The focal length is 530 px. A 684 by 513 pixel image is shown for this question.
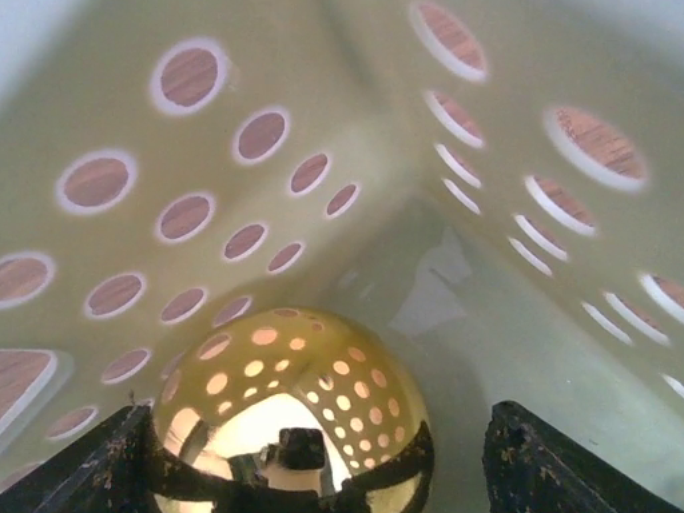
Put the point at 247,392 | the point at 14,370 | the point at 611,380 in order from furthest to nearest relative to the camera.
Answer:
the point at 14,370 > the point at 611,380 > the point at 247,392

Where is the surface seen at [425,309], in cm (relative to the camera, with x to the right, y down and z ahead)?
(1.7, 1.1, 11.1)

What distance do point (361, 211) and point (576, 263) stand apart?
48mm

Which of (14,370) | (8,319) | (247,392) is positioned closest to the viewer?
(8,319)

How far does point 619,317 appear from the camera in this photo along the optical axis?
7.3 cm

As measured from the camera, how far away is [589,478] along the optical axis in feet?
0.215

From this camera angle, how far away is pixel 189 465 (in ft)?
0.253

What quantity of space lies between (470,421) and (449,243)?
0.036 meters

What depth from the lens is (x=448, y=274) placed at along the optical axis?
4.36 inches

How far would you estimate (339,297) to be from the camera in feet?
0.384

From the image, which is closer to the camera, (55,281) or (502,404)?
(55,281)

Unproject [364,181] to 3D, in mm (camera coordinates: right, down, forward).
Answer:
(4, -14, 97)

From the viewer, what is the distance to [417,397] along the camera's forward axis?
0.092 metres

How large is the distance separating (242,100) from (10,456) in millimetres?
70

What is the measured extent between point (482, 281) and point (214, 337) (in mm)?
55

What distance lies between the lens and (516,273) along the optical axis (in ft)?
0.349

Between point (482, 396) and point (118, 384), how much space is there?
0.226 feet

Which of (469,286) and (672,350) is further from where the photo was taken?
(469,286)

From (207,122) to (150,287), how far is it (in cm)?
2.8

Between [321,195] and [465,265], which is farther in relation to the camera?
[465,265]

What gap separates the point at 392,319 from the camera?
11.3cm

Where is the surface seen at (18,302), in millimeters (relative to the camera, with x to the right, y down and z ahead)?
(-37, 5, 58)

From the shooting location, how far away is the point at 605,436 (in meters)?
0.099
